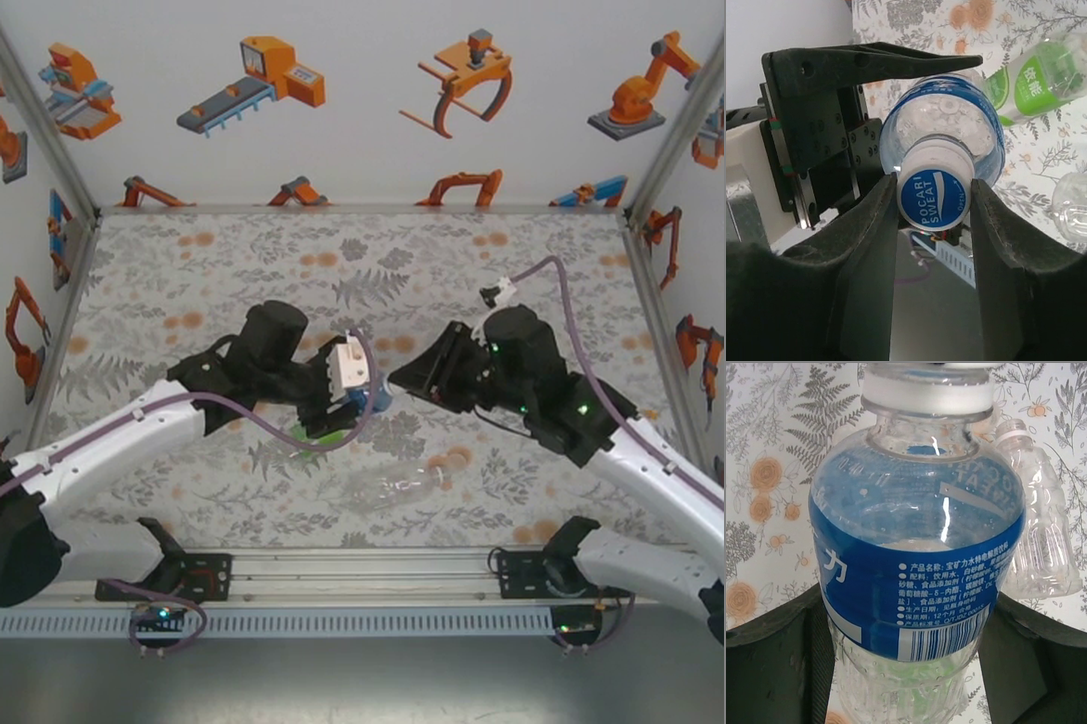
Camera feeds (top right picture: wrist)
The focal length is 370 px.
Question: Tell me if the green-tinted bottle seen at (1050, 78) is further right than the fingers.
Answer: yes

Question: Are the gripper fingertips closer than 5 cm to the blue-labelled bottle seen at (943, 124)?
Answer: yes

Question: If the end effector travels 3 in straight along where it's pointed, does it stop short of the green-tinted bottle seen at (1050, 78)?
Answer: yes

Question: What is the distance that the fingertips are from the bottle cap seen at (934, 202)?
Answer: 1.3 cm

